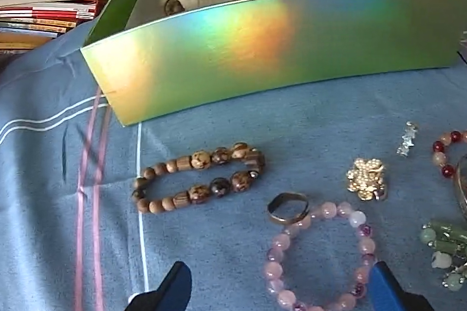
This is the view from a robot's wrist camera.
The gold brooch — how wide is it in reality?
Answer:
2 cm
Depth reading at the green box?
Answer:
16 cm
